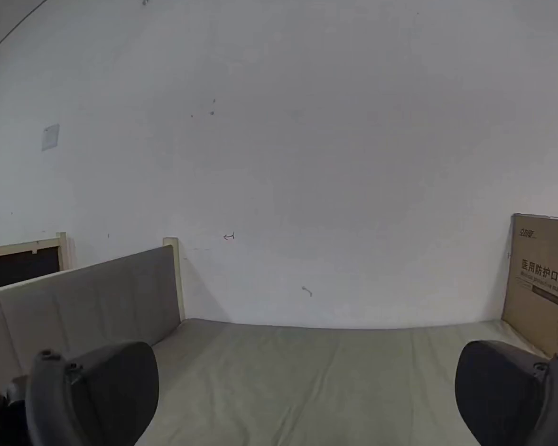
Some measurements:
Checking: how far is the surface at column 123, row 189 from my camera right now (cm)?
approx. 124 cm
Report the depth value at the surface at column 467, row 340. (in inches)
approx. 32 in
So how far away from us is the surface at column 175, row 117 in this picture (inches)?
approx. 45 in
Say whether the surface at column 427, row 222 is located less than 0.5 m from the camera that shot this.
no
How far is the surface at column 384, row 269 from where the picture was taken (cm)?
approx. 102 cm
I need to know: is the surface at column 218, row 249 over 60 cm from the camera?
yes
